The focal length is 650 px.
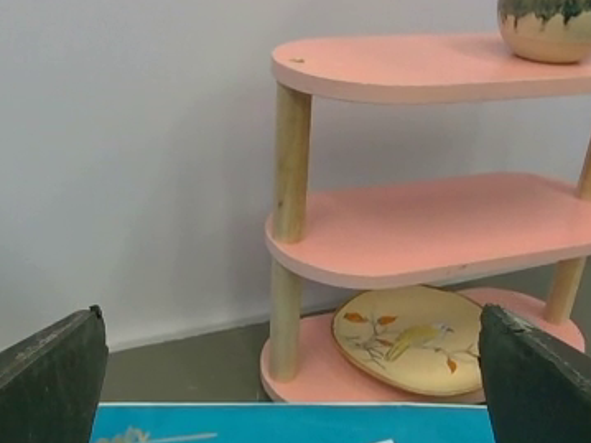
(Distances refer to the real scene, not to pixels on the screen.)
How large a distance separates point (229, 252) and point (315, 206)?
0.165 meters

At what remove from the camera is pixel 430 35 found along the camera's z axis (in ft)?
2.180

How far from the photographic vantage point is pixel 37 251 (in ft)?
2.293

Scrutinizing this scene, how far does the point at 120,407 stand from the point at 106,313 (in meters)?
0.166

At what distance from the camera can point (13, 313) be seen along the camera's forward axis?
2.356 ft

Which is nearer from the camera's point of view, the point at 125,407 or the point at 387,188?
the point at 125,407

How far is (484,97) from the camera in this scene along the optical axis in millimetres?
515

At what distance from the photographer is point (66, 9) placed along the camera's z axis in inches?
24.12

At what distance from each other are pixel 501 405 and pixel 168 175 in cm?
62.7

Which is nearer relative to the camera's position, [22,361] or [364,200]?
[22,361]

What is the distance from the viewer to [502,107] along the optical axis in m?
0.877

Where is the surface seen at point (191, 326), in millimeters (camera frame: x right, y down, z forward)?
(-130, 132, 801)

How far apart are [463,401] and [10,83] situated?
55.5 centimetres

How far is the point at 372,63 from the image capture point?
1.793ft

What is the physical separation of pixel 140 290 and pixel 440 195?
1.208 ft

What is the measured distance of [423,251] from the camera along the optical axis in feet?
1.978

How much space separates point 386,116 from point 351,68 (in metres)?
0.293

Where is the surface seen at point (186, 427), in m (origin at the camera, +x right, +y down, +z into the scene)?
(-0.104, 0.197, 0.607)

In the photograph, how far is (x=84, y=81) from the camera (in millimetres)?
646

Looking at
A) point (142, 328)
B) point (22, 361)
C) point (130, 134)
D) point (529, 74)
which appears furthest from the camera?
point (142, 328)

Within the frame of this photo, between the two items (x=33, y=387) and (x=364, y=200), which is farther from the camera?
(x=364, y=200)

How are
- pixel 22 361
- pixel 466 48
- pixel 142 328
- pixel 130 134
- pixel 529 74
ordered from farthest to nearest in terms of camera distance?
pixel 142 328, pixel 130 134, pixel 466 48, pixel 529 74, pixel 22 361

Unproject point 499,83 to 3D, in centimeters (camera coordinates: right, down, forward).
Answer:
(16.1, -10.9, 51.2)
